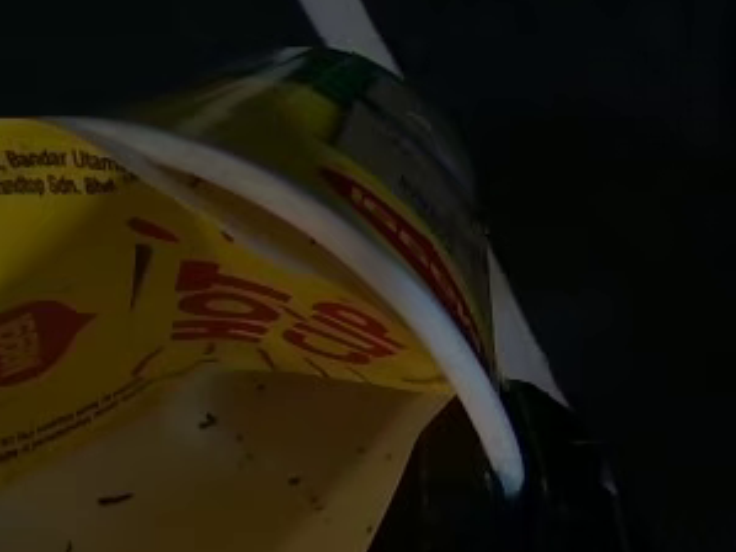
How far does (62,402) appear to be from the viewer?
0.134 m

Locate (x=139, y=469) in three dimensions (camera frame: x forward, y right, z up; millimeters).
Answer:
(146, -33, -28)

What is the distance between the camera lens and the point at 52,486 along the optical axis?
0.436 ft

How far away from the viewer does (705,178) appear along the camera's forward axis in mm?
542

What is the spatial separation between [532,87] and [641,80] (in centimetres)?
5.9

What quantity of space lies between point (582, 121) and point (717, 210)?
89 mm

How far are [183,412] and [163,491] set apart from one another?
0.014 meters

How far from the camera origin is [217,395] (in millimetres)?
159

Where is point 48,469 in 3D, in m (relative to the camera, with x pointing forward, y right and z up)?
(0.133, -0.042, -0.025)

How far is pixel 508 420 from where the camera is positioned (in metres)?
0.076

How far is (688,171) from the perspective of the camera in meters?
0.544

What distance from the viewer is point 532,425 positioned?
81 mm

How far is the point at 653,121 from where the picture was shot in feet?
1.787

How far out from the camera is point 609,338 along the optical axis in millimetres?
576

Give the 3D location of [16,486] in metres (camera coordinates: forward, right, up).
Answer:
(0.127, -0.044, -0.026)
